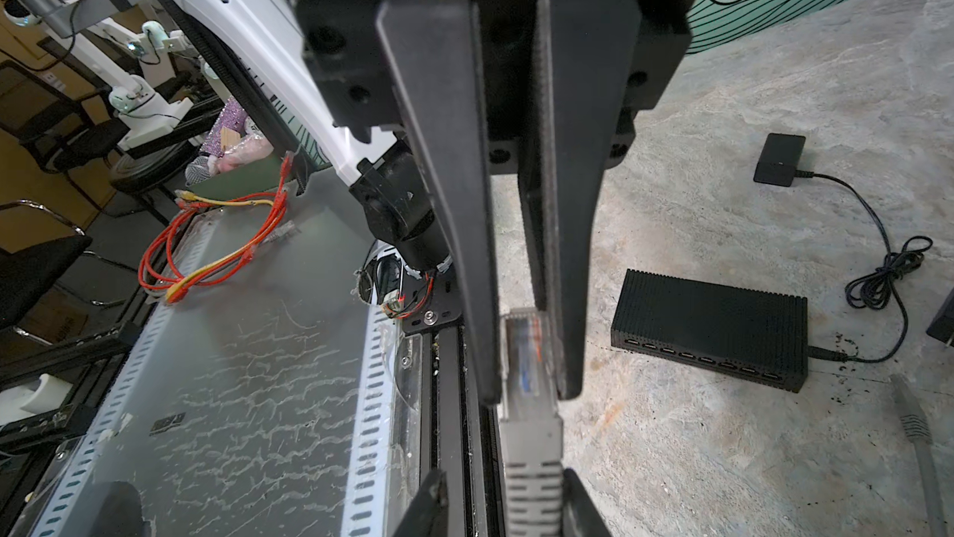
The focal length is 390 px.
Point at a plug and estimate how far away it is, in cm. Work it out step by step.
Position in the image: (780, 154)
Endpoints: (776, 185), (782, 134)
Size in the image = sqrt((782 - 776)^2 + (185 - 134)^2) = 51 px
Physical size: about 5.5 cm
Depth = focal length * physical size / size in the image = 390 * 5.5 / 51 = 42.1 cm
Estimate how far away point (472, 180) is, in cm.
7.4
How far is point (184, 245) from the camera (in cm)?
67.5
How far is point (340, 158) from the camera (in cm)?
34.4
